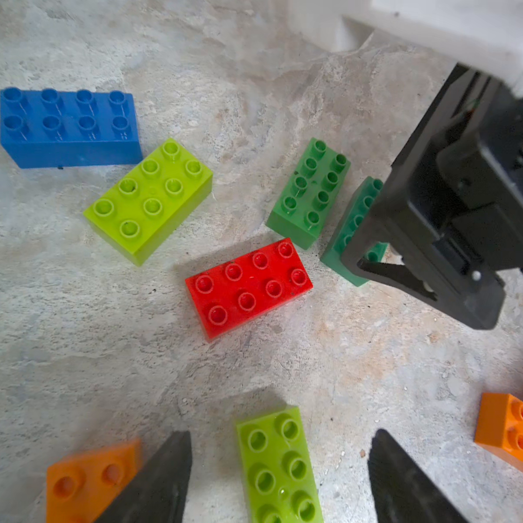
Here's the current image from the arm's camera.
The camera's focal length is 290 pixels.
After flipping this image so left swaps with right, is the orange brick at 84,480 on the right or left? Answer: right
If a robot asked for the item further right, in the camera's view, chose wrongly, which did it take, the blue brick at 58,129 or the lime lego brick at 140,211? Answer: the blue brick
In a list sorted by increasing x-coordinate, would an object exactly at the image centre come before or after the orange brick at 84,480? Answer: after
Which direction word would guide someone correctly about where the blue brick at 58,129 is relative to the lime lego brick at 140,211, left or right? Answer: left
